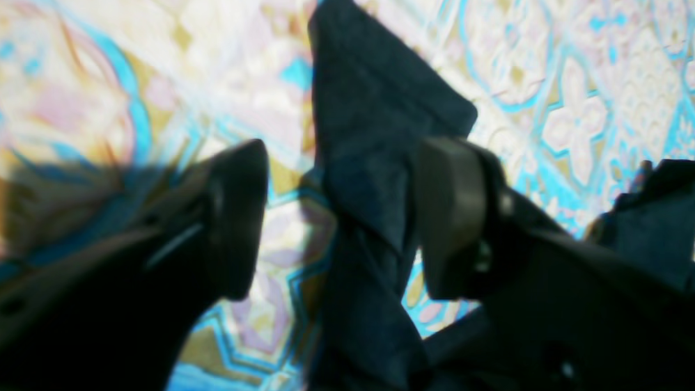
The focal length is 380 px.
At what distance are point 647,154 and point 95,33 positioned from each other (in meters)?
0.396

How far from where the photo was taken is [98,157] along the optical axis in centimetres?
11.7

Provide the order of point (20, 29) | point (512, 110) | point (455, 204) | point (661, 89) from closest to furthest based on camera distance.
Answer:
point (455, 204), point (20, 29), point (512, 110), point (661, 89)

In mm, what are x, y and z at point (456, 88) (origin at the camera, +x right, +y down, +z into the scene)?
(57, -56, 195)

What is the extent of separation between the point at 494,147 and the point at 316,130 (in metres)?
0.112

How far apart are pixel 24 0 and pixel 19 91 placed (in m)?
0.026

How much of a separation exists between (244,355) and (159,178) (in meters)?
0.072

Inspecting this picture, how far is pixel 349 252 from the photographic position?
153 mm

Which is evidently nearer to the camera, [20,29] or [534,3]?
[20,29]

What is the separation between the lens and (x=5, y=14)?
104 millimetres

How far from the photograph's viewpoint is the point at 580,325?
2.58 inches

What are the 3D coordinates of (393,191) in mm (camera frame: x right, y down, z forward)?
(19, -2, 153)

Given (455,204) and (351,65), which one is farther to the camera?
(351,65)

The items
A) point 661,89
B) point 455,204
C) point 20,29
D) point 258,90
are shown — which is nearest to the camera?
point 455,204

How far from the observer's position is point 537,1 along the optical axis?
0.750ft

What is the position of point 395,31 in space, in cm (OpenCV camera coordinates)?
(2.2, -7.6, 17.3)

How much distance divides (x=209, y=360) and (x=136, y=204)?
0.062 metres

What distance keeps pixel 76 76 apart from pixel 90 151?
0.074 feet

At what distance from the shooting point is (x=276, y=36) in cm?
14.3

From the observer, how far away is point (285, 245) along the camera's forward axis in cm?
14.9

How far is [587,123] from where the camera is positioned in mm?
267

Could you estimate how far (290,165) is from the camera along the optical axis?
0.487ft

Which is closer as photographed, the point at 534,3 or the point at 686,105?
the point at 534,3
